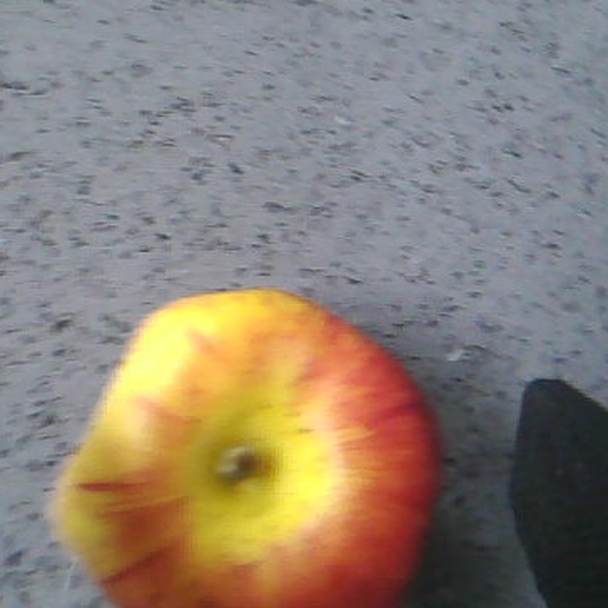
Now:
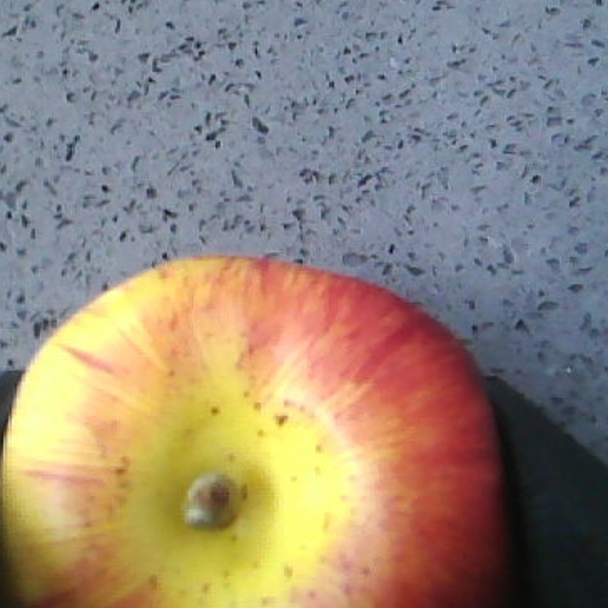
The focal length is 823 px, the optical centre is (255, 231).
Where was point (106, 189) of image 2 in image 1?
[113, 217]
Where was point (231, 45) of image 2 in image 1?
[214, 105]
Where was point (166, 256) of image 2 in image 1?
[159, 270]
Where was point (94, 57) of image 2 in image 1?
[105, 113]
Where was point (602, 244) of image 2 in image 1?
[495, 261]
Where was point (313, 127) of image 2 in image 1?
[277, 170]
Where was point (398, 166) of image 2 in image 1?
[343, 200]
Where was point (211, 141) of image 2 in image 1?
[197, 179]
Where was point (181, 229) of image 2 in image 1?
[172, 249]
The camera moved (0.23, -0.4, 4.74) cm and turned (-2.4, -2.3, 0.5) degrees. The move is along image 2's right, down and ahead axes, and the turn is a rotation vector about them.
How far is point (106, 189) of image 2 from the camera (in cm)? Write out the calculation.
Match in image 1: (113, 217)
Lens distortion: small
Corrected for the turn = (113, 217) rotated by (2.4, 2.3, -0.5) degrees = (146, 184)
Shift in x = 146 − 106 = 40 px
Pixels from centre = 146 − 255 = -109 px
Depth = (focal length × move right − pixels from centre × move ahead) ÷ shift = (823 × 0.23 − (-109) × 4.74) ÷ 40 = (189.29 − (-516.66)) ÷ 40 = 705.95 ÷ 40 = 17.6 cm
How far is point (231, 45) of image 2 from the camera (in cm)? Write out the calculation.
Match in image 1: (214, 105)
Lens distortion: small
Corrected for the turn = (214, 105) rotated by (2.4, 2.3, -0.5) degrees = (246, 70)
Shift in y = 70 − 45 = 25 px
Pixels from centre = 70 − 231 = -161 px
Depth = (focal length × move down − pixels from centre × move ahead) ÷ shift = (823 × (-0.4) − (-161) × 4.74) ÷ 25 = (-329.2 − (-763.14)) ÷ 25 = 433.94 ÷ 25 = 17.4 cm
